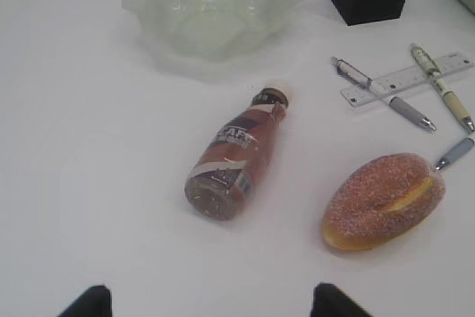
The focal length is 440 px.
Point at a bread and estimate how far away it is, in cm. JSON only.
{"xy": [395, 190], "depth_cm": 35.1}
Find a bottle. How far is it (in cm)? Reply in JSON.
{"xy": [223, 183], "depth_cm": 36.7}
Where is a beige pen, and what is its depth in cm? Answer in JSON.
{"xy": [421, 57], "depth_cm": 52.2}
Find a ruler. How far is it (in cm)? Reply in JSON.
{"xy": [403, 80], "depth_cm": 51.1}
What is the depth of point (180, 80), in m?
0.530
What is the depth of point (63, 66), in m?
0.555
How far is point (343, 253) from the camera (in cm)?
38.6
